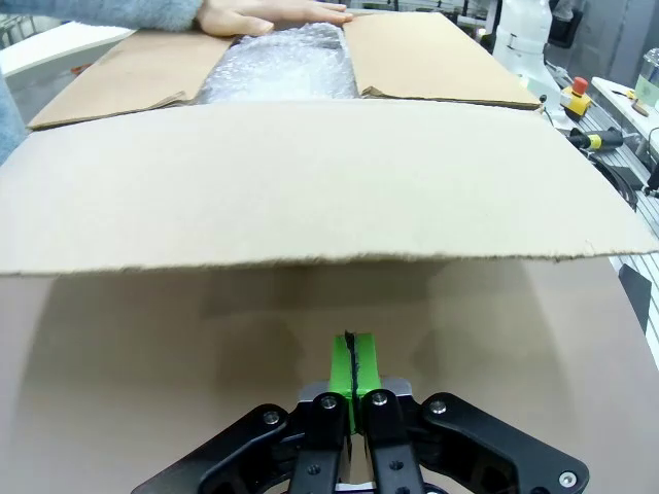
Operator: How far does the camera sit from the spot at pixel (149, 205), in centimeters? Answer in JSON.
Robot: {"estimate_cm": 12.4}
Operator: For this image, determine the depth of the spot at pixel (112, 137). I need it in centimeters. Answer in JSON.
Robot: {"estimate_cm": 16.5}
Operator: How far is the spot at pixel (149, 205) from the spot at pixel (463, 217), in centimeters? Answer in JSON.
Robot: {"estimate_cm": 10.9}
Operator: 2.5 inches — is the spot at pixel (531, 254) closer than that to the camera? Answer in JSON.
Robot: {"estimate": false}
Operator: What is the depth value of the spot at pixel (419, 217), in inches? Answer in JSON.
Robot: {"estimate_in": 4.6}
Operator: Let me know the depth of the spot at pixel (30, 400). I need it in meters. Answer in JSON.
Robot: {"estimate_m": 0.172}
